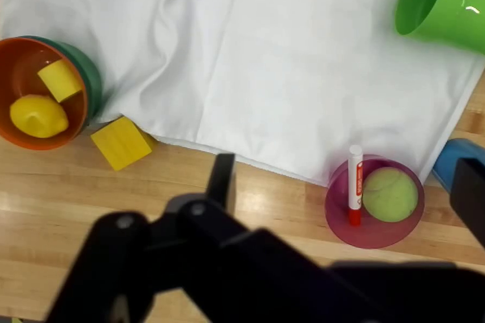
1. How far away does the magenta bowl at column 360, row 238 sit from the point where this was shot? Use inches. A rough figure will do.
20 in.
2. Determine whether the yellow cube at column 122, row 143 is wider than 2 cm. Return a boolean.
True
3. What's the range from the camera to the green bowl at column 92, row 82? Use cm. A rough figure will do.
43 cm.
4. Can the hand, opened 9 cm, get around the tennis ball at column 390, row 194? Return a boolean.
True
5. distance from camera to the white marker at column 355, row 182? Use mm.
465 mm.
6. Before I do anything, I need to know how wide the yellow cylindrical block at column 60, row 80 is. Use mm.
33 mm.
